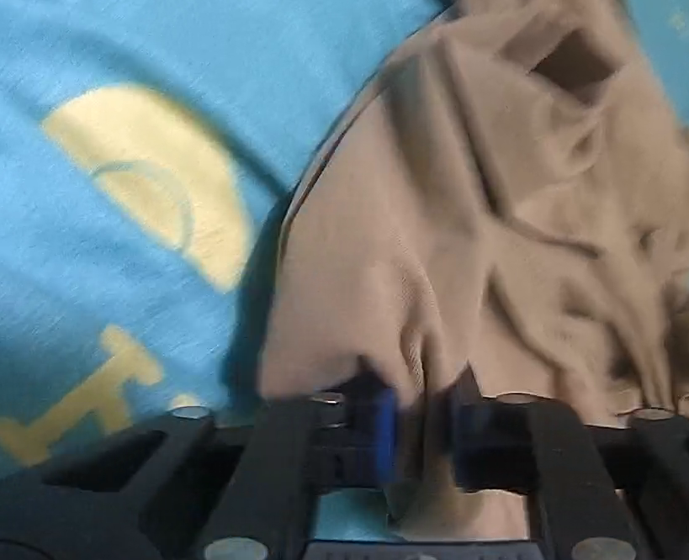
Tell me which of the point at (165,374) and the point at (352,92) sits nearer to the lens. the point at (165,374)
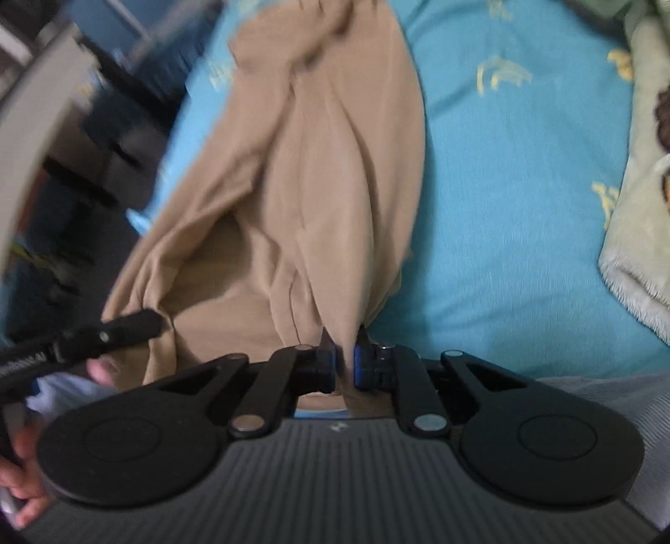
Tell me which of the point at (243,409) and the point at (127,109) sits nearer to the lens. the point at (243,409)
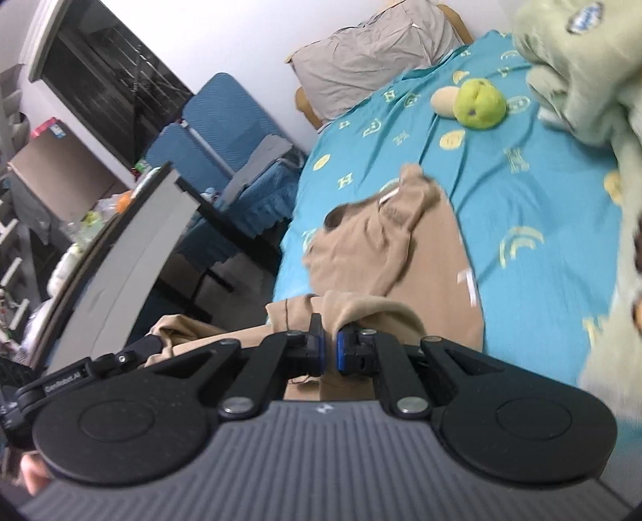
Tell me which of the point at (79,244) and the point at (291,84) sits nearer to the lens. the point at (79,244)
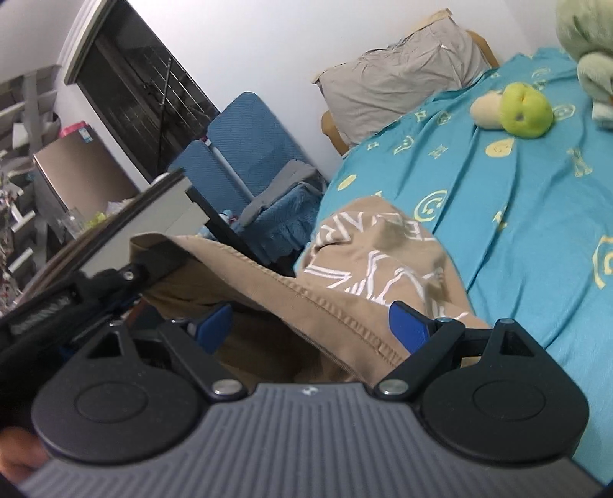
Tell me which of the point at (501,141) and the point at (330,146) sits nearer to the lens. the point at (501,141)
